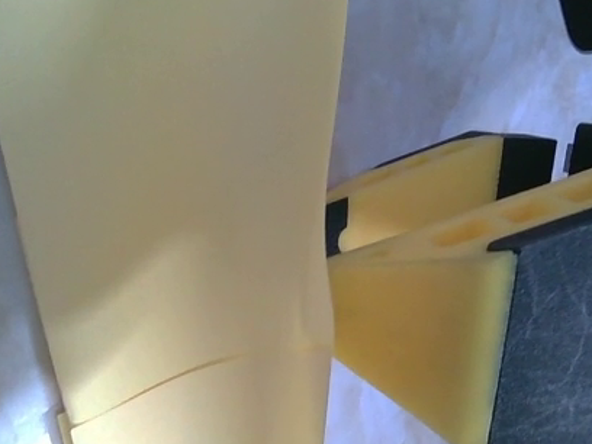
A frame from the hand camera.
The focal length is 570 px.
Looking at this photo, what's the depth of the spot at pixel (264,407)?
15.1 cm

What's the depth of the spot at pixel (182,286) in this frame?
13.2 cm

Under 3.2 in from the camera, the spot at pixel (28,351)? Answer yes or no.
no

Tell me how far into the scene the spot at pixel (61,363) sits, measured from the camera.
11.1 cm

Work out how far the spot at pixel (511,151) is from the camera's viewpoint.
15.4 cm

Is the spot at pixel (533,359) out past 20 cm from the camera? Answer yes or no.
no

